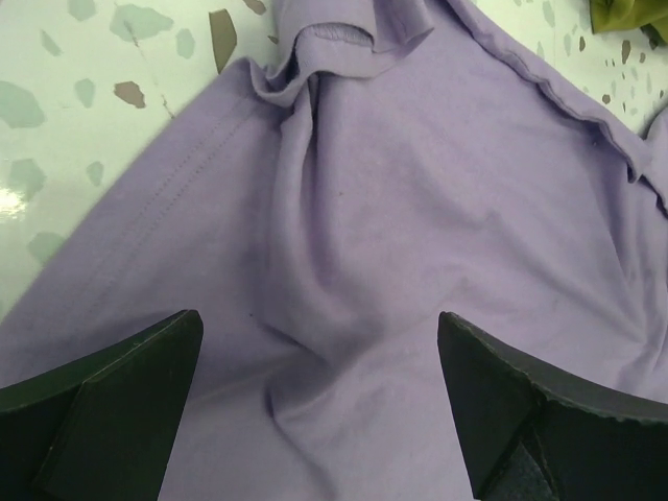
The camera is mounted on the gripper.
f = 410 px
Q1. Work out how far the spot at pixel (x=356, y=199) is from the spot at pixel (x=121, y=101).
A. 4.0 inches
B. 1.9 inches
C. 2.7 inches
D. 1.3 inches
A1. A.

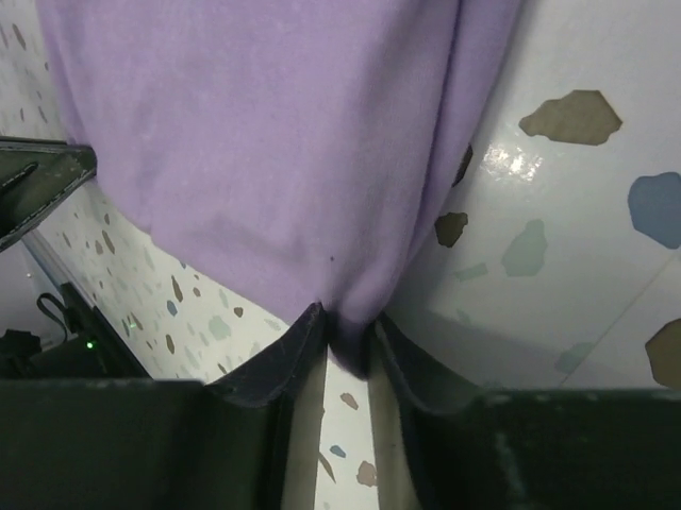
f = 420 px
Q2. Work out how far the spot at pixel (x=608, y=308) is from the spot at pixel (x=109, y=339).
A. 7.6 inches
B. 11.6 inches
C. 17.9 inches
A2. C.

